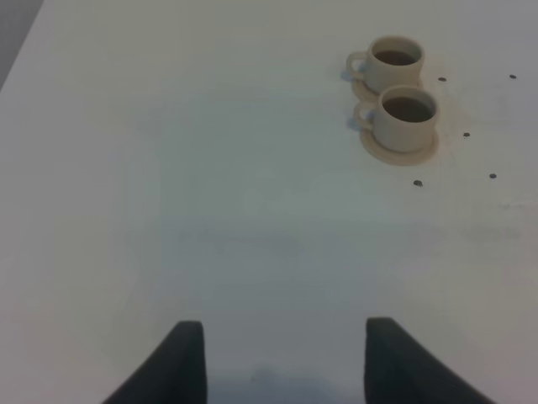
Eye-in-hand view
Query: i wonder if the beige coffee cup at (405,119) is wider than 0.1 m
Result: No.
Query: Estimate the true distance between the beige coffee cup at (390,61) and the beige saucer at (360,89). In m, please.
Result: Roughly 0.034 m.
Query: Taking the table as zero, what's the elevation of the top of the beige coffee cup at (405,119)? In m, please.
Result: Roughly 0.037 m.
